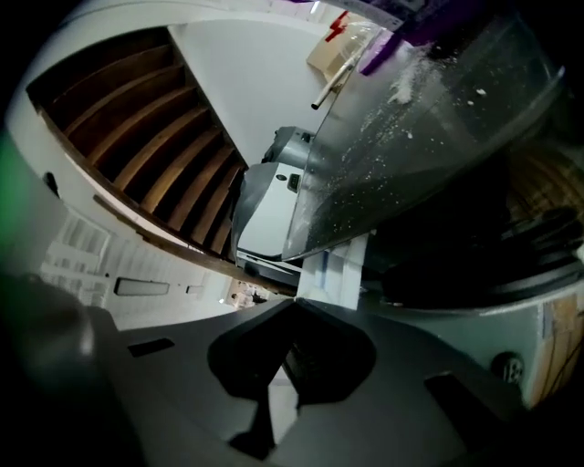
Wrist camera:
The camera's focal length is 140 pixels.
Is the distance from the camera to the spot at pixel (182, 262) greater than the distance to the spot at pixel (281, 187)? Write 1 for yes and 0 for no.
1
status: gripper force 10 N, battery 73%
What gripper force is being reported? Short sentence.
The reported gripper force is 10 N.
Give me the range from the camera to the spot near (335, 267). Use cm.
It's about 21.1 centimetres away.
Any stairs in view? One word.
Yes
At what distance from the camera does the spot at pixel (327, 285) appear? Use cm.
That's 20.2 centimetres.
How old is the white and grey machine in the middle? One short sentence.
I can't tell its age from the photo.
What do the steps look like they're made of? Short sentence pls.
They look like dark brown wood.
From where the camera is, is the spot at pixel (267, 117) the more distant one compared to the spot at pixel (358, 196)? Write 1 for yes and 0 for no.
1
